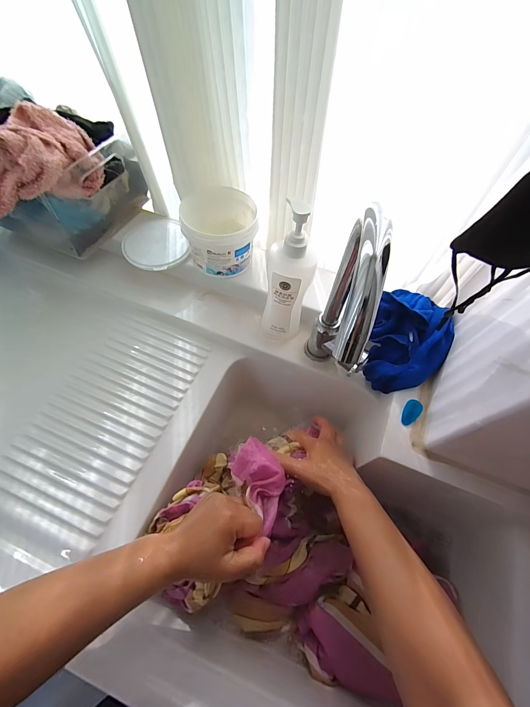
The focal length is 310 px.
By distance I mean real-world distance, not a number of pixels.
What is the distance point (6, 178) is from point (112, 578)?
486mm

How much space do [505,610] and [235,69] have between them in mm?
716

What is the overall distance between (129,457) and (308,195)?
447mm

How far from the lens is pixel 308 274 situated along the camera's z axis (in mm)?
415

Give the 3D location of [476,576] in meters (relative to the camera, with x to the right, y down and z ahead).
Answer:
(0.289, 0.305, 0.427)

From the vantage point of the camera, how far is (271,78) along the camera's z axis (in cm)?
35.3

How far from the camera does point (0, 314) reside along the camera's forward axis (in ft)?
1.735

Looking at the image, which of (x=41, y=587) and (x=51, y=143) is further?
(x=51, y=143)

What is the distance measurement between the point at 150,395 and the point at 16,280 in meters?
0.337

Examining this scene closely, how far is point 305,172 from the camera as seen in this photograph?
0.422 m

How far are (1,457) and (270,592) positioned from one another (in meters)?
0.398

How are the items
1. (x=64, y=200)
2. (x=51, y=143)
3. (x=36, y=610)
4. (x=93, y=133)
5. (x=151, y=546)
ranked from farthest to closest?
(x=93, y=133) → (x=64, y=200) → (x=51, y=143) → (x=151, y=546) → (x=36, y=610)

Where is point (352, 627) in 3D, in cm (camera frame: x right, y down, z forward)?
(10.9, 33.9, 38.7)

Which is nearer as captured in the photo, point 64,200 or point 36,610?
point 36,610

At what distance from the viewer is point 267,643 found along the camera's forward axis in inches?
16.02

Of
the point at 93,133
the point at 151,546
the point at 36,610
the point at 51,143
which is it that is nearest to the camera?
the point at 36,610

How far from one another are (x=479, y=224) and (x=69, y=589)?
0.463m

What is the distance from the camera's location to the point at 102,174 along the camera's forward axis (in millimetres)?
492

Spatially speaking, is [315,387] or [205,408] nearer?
[205,408]

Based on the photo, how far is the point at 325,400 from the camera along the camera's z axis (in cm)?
54.9

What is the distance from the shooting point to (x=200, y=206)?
537mm

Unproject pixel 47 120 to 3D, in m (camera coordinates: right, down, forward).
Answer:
(-0.306, -0.327, 0.439)

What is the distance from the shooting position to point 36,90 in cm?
63.8
